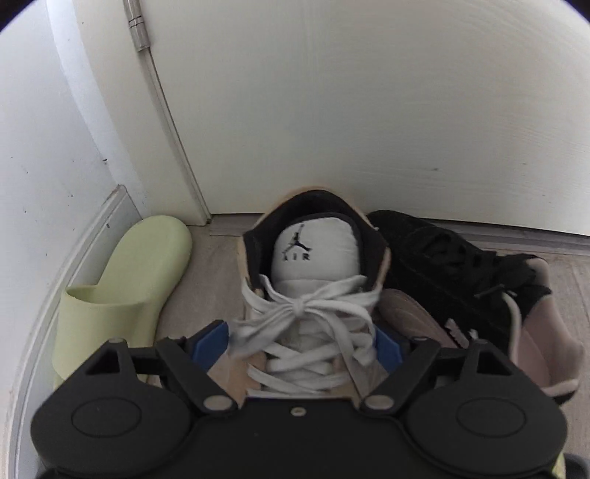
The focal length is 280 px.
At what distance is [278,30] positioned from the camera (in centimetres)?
16.4

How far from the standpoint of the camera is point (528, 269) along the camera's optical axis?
5.47 inches

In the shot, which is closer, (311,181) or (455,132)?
(455,132)

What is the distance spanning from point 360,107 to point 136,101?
221 millimetres

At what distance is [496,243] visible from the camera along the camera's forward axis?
0.27m

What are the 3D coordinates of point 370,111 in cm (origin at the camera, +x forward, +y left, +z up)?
(21.1, -6.0, 12.5)

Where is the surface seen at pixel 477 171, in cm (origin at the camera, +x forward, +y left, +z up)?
(23.4, -18.3, 8.7)

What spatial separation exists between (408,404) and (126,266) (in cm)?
32.7

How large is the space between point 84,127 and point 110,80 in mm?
57

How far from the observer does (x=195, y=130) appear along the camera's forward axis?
0.24 meters

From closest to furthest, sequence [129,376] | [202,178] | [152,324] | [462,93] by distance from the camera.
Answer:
[129,376] → [462,93] → [152,324] → [202,178]

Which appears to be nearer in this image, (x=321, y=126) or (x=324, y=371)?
(x=324, y=371)

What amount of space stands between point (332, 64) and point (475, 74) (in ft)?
0.41

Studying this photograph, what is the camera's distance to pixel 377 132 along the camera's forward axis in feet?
0.74

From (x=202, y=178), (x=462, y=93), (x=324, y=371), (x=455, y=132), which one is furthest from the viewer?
(x=202, y=178)

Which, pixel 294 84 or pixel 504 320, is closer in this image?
pixel 504 320

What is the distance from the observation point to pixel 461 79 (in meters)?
0.17

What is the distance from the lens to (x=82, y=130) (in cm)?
20.1

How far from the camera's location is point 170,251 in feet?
0.98

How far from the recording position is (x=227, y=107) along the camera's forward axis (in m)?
0.22

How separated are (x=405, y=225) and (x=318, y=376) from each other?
17.5 cm

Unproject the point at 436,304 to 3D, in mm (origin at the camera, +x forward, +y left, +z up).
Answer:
(200, -109, -40)

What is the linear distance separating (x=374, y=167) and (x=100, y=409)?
27.3 centimetres
